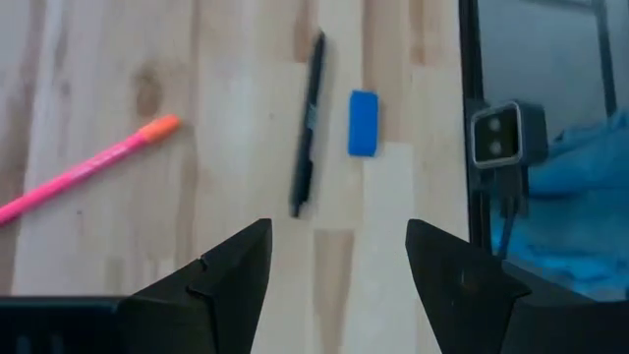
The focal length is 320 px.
Quick check: is the blue eraser seen at 364,99 too wide for fingers that open to 4 centimetres? Yes or no?
no
Which direction on screen, down or up, brings the black pen seen at 302,176 to the blue eraser seen at 364,99?
up
